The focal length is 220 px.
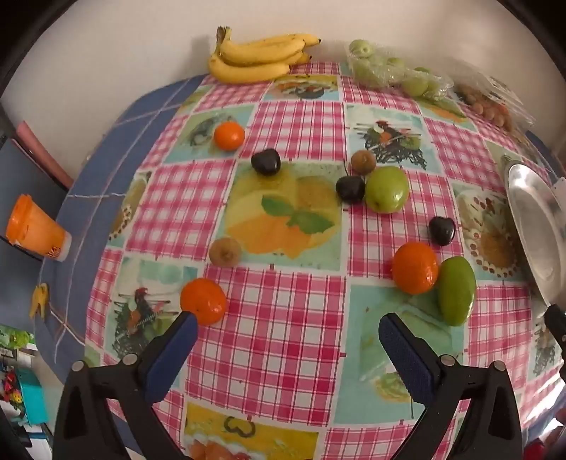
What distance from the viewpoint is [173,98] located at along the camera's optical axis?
1.162ft

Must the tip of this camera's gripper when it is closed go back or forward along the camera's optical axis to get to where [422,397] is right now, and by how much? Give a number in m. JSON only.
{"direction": "back", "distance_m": 0.077}

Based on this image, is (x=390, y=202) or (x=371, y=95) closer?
(x=390, y=202)

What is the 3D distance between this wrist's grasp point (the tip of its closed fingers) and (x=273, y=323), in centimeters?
4.5

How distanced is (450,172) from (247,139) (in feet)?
0.856

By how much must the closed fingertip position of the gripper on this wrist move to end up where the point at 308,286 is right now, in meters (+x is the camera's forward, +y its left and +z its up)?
(0.044, -0.018, 0.004)

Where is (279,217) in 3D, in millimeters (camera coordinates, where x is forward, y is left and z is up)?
(202, 7, 29)

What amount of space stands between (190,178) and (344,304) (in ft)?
0.723

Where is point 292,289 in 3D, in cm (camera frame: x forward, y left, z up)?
(17.5, -0.5, -3.3)

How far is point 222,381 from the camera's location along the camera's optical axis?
150 mm

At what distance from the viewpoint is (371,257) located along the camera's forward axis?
0.580 feet

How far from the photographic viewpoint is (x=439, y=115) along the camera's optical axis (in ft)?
0.788

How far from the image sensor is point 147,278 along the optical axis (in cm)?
19.4

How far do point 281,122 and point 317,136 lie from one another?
56 millimetres

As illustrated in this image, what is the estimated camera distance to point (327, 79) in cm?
30.2

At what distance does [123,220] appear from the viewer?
9.07 inches

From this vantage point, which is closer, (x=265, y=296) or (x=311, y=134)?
(x=265, y=296)

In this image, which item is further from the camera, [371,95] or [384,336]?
[371,95]

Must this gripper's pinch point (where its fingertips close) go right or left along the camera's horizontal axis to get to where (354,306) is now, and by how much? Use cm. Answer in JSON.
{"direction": "right", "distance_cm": 5.4}

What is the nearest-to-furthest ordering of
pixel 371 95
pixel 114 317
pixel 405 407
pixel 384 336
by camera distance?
pixel 384 336 < pixel 405 407 < pixel 114 317 < pixel 371 95

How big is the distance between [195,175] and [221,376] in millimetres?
219

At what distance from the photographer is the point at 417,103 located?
25.2 centimetres

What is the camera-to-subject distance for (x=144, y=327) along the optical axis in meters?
0.173

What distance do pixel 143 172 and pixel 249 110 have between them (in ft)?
0.604

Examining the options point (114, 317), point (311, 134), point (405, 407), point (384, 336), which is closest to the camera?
point (384, 336)

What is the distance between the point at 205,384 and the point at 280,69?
1.525 feet

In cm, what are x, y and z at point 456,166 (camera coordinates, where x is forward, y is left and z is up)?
(20.4, -22.0, 10.7)
